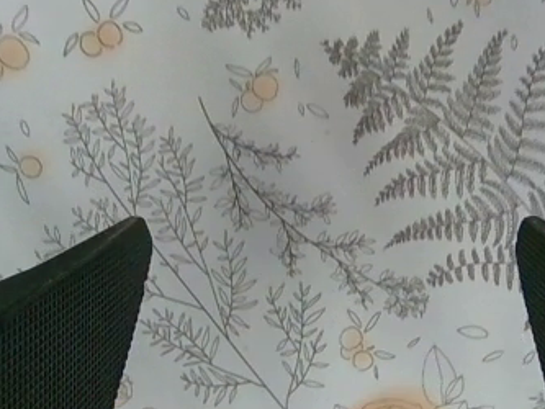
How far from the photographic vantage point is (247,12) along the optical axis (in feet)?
0.78

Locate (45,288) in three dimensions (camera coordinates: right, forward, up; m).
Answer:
(-0.035, 0.105, -0.013)

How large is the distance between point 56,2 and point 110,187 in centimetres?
7.1

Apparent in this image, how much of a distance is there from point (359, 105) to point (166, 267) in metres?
0.10

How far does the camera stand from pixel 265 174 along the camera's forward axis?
0.25 meters

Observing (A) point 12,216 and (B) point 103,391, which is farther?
(A) point 12,216

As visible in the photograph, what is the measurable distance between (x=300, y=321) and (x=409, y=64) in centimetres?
10.9

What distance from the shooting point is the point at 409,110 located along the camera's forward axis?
9.57 inches

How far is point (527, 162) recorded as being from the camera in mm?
245

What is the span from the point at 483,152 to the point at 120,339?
16.4cm

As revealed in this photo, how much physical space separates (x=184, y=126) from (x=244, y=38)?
41 mm

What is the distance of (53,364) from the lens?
10.5 cm

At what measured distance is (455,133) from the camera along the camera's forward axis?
9.60 inches

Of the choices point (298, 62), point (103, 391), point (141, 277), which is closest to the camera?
point (103, 391)

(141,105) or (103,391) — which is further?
(141,105)

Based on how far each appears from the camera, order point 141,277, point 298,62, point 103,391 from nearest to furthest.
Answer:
1. point 103,391
2. point 141,277
3. point 298,62

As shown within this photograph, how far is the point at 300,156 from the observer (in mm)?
247

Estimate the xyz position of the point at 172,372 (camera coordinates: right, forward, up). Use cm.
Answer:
(-3.9, 26.4, -6.6)

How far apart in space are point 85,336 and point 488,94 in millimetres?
181

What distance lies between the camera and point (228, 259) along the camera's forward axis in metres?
0.26

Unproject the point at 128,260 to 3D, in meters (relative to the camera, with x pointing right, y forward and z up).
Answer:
(-0.030, 0.138, -0.011)

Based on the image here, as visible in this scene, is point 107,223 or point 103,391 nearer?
point 103,391

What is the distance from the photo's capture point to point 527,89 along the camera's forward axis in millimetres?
240
